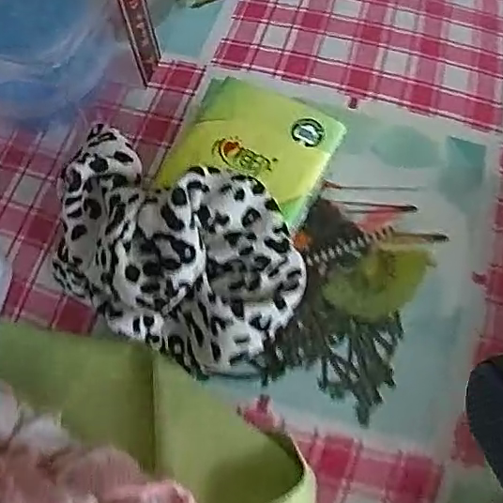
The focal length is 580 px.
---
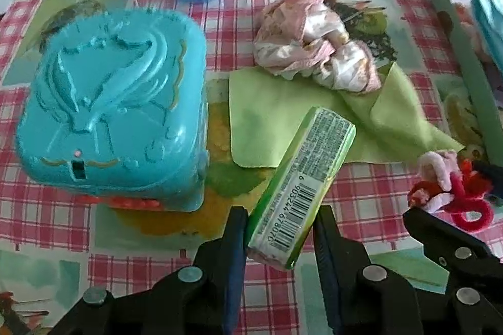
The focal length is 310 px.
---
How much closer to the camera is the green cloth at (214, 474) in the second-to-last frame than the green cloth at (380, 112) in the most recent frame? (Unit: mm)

41 mm.

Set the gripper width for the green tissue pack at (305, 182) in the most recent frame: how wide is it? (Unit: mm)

20 mm.

